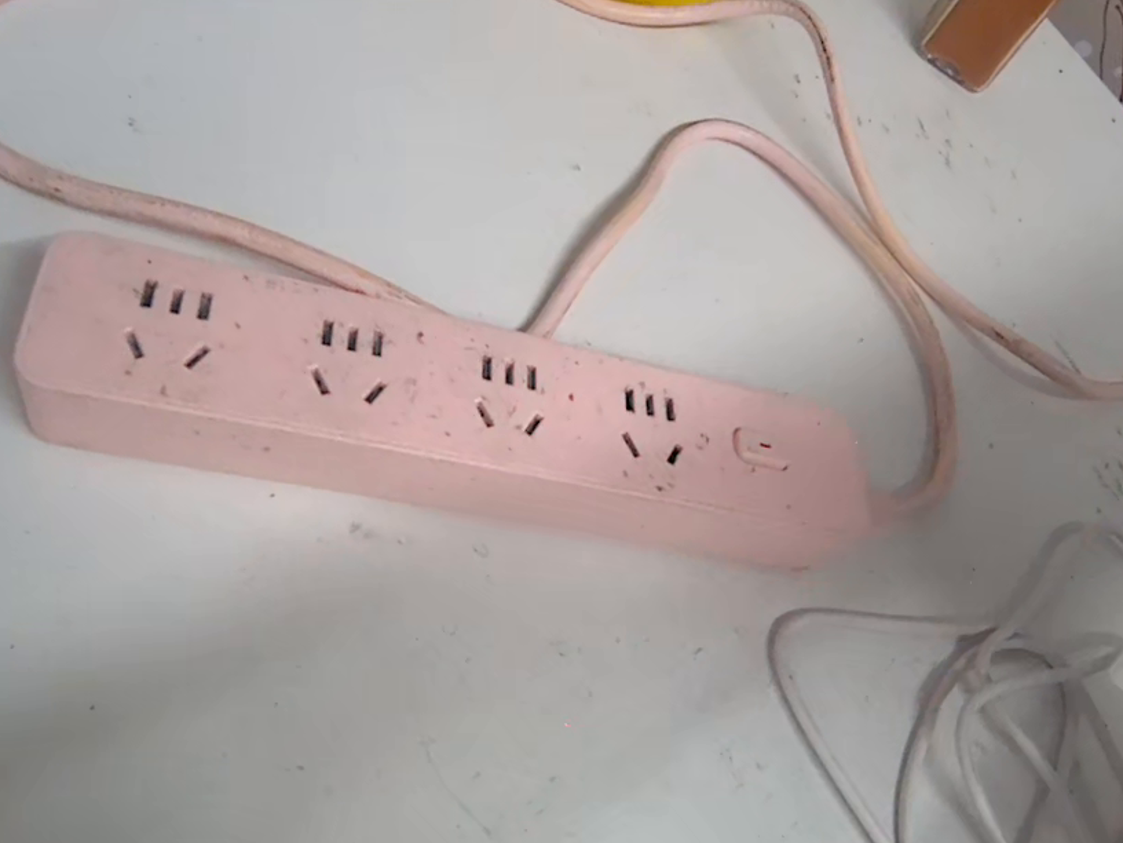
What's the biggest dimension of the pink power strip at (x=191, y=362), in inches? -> Approx. 9.0 inches.
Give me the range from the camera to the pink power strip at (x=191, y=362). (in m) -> Approx. 0.221 metres.
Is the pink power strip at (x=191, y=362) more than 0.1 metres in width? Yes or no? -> No.
